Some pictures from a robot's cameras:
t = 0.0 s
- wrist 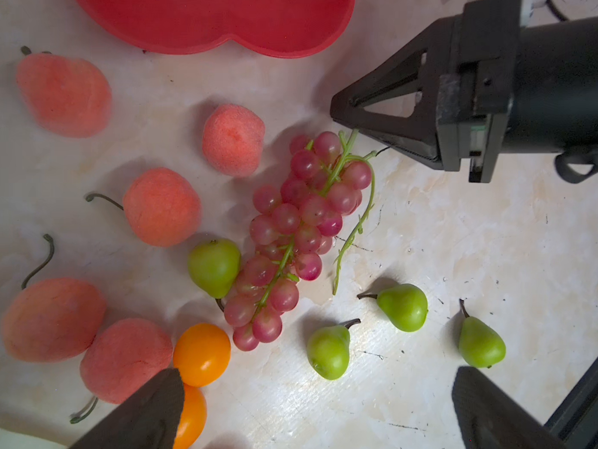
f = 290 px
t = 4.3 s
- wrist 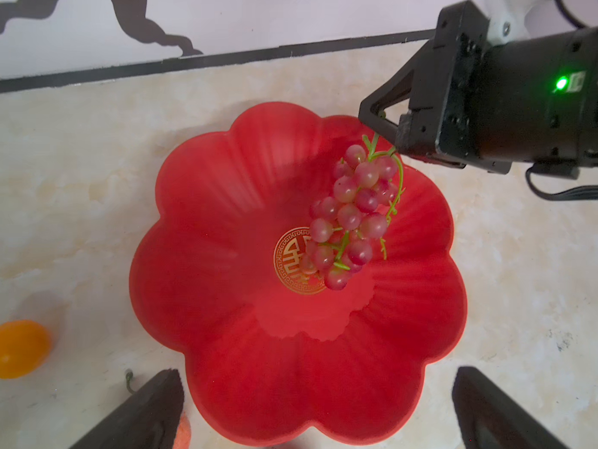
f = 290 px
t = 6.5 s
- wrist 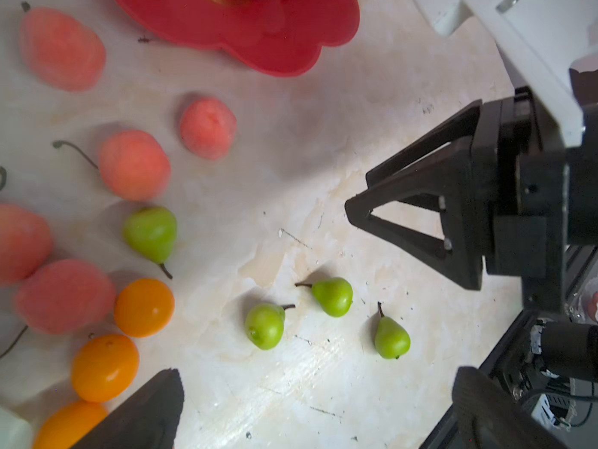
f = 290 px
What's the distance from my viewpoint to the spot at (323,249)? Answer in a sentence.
The depth is 10.7 inches.
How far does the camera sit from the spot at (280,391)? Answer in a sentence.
The camera is 9.1 inches from the spot at (280,391).
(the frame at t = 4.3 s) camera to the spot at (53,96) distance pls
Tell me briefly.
Roughly 11.3 inches.
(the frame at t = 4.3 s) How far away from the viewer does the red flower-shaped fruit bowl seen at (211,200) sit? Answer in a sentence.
I'd estimate 9.7 inches.
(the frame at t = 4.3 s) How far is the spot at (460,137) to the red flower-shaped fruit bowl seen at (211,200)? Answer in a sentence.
They're about 7.4 inches apart.
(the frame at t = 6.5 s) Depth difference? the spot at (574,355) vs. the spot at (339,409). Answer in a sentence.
The spot at (574,355) sits 2.9 inches further back.
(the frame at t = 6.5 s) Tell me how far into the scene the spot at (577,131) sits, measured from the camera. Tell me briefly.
Depth: 3.8 inches.
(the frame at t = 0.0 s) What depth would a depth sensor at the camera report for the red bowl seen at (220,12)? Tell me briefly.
About 8.3 inches from the camera.
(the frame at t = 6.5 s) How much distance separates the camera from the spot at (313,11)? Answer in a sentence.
That's 11.4 inches.
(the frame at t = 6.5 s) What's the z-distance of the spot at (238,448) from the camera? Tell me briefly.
Approximately 8.3 inches.
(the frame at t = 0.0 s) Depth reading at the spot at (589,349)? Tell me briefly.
Roughly 10.2 inches from the viewpoint.
